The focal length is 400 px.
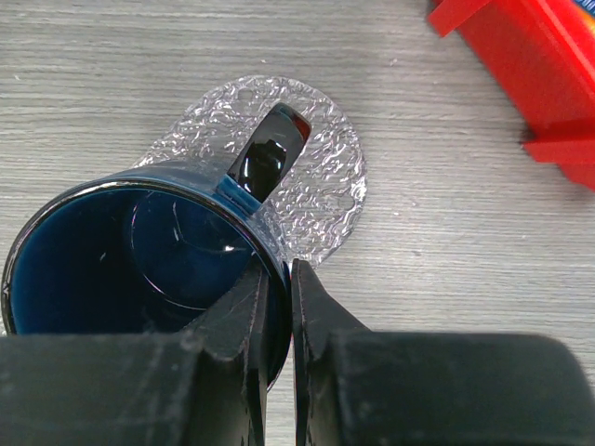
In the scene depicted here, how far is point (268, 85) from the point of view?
226mm

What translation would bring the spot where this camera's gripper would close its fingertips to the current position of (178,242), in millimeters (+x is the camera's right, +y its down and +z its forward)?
(-47, -8, 31)

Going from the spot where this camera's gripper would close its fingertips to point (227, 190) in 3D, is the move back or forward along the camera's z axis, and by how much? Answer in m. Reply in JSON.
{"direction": "back", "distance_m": 0.025}

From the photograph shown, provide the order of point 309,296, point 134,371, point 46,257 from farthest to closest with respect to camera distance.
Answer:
point 46,257 > point 309,296 > point 134,371

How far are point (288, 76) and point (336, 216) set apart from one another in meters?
0.085

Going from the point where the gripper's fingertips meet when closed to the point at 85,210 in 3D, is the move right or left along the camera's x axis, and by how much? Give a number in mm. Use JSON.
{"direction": "left", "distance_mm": 68}

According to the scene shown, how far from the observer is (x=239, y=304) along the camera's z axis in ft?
0.326

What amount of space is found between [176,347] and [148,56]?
22.8cm

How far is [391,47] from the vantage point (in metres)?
0.225

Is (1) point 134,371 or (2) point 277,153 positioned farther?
(2) point 277,153

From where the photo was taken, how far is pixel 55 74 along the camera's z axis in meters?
0.224

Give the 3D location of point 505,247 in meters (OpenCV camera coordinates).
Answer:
(0.125, 0.015, 0.244)

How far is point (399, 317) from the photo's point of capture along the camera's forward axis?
9.82 inches

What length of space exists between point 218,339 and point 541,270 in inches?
9.29

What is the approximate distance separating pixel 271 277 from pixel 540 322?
0.212m

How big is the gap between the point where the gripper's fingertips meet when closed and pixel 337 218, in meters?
0.096

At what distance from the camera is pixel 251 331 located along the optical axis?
0.082m

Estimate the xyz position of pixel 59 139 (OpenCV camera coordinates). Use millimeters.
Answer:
(-138, -48, 229)

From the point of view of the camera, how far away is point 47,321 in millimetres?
131

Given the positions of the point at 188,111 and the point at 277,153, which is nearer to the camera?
the point at 277,153

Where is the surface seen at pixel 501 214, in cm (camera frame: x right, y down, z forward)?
(12.1, -0.5, 24.1)

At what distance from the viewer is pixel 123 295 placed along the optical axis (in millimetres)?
161

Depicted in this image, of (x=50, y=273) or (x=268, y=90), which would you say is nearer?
(x=50, y=273)

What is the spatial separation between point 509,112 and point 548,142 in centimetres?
3.4

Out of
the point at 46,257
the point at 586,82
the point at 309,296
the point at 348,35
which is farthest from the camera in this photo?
the point at 348,35

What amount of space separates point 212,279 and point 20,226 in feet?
0.469

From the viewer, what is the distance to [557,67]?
0.169 metres
